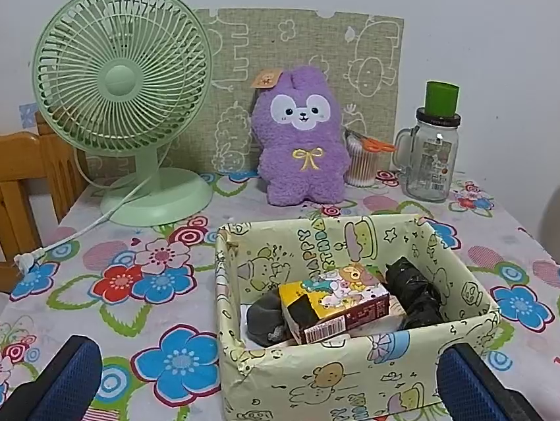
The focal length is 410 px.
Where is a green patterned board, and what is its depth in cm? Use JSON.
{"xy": [302, 53], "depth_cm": 62.7}
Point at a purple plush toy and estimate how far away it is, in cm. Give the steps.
Pixel: (304, 139)
Endpoints: (259, 143), (341, 132)
Size in pixels = √((341 - 259)² + (143 - 132)²) = 83 px
True size ≈ 12.5 cm
Distance = focal length · true size / size in pixels = 410 · 12.5 / 83 = 61.7 cm
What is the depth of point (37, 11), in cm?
53.9
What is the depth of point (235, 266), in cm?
35.7
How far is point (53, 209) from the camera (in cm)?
70.8
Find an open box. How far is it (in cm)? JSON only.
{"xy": [329, 390], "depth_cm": 24.2}
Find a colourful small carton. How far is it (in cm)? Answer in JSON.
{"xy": [338, 307], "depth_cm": 28.3}
